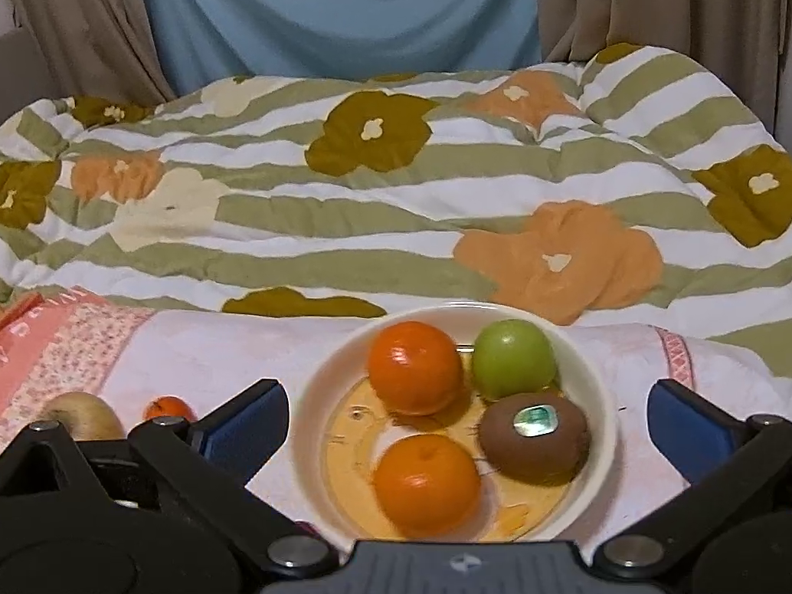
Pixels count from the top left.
Input: After turning the printed photo 360 degrees, which side of the kiwi is the yellow-red apple at pixel [83, 412] on, right or left?
(A) right (B) left
Output: B
Input: Is the pixel column number of the pink towel at pixel [210, 346] lower than that of the image's centre column?
(A) no (B) yes
Output: B
Input: In a selfie-style mirrored version of this photo, is the yellow-red apple at pixel [83, 412] on the left side?
(A) yes (B) no
Output: B
Input: I want a half-size crop that excludes the part of the cream plate at pixel [597, 392]. Which half do I discard, left or right?
(A) left (B) right
Output: B
Input: Would pulling the kiwi to the right bring it closer to the centre of the photo?
(A) yes (B) no
Output: B
